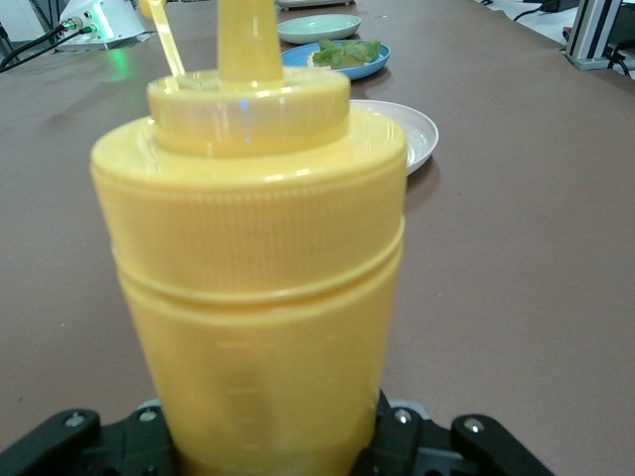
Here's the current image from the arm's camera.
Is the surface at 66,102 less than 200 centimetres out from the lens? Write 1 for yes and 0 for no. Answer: 1
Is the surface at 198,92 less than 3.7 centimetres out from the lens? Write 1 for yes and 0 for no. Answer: 0
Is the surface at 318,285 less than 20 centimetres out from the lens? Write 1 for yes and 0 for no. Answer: 1
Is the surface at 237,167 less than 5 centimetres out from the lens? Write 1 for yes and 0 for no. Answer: 0
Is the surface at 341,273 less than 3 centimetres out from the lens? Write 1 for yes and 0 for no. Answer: 0
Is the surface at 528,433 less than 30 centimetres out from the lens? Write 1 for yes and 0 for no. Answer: 1
